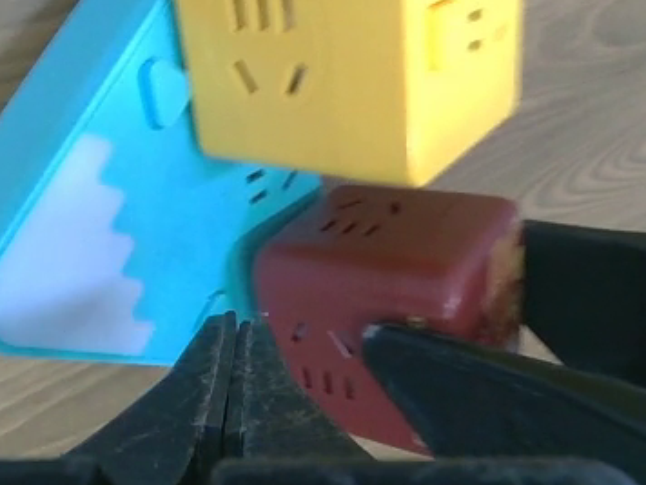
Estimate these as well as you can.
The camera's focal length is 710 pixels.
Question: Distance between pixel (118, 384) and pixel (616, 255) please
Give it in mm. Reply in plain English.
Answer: About 160 mm, straight-line.

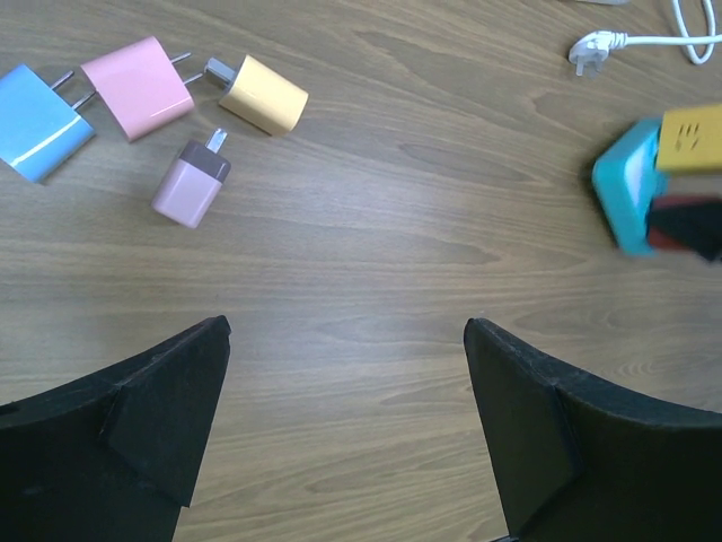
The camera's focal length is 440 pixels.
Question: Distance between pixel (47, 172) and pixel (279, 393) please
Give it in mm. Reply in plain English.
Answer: About 206 mm, straight-line.

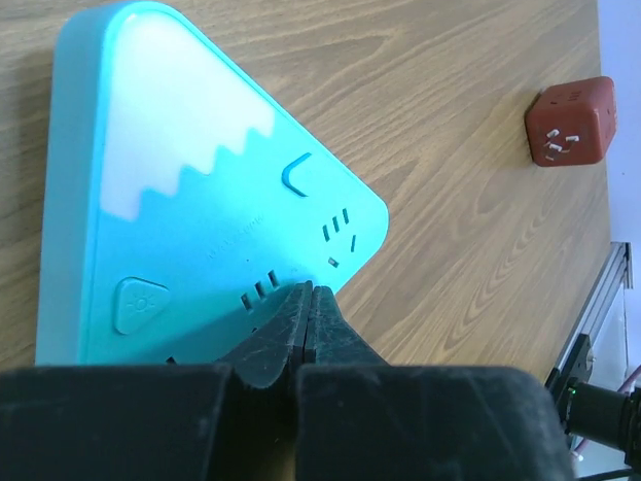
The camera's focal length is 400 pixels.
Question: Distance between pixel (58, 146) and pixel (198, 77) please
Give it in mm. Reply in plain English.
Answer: About 33 mm, straight-line.

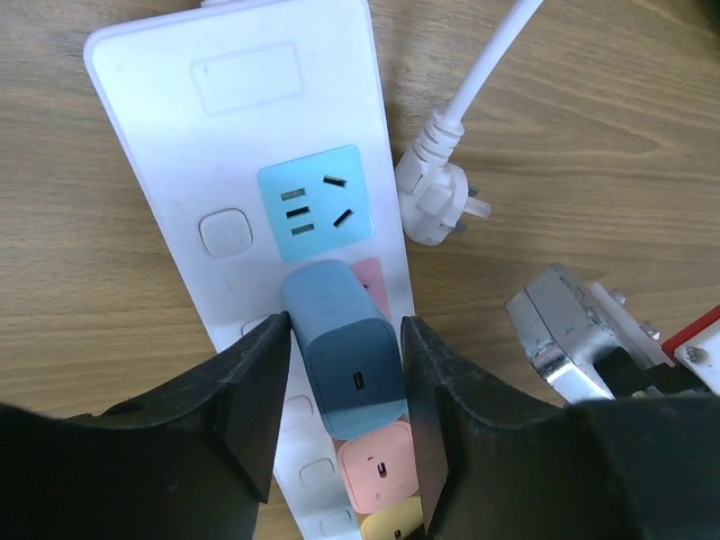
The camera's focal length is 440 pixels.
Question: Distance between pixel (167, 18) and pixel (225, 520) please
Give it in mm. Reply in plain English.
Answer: About 114 mm, straight-line.

